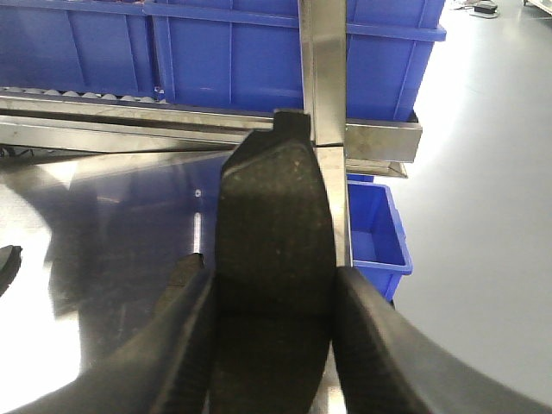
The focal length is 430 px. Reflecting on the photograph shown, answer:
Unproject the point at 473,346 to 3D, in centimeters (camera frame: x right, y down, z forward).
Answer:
(60.1, 46.6, 130.5)

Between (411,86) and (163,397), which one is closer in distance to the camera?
(163,397)

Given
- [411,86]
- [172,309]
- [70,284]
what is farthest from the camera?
[411,86]

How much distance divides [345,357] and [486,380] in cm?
4.0

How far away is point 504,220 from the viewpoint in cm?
175.2

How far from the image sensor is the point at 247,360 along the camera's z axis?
0.116 metres

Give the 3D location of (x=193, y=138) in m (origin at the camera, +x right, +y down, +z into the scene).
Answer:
(-0.137, -0.093, 0.716)

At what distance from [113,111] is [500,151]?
2.025 metres

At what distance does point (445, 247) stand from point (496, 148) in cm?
84.4

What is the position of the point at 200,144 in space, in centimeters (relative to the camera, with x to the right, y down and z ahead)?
(-12.5, -8.2, 71.0)

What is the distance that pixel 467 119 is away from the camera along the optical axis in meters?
2.466

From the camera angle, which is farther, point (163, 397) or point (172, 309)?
point (172, 309)

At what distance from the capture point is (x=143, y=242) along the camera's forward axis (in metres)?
0.524

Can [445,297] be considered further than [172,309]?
Yes

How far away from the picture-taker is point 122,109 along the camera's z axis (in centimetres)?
72.3

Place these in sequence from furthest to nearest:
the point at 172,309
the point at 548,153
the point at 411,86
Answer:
the point at 548,153, the point at 411,86, the point at 172,309

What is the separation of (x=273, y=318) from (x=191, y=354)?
3.7 cm

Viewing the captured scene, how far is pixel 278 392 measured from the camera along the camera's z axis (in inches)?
4.68

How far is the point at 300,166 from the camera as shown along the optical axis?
11.4 centimetres

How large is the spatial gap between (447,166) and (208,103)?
1663mm

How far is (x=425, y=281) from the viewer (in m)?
1.529

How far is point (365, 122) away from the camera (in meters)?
0.723

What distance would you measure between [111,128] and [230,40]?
24.5 cm
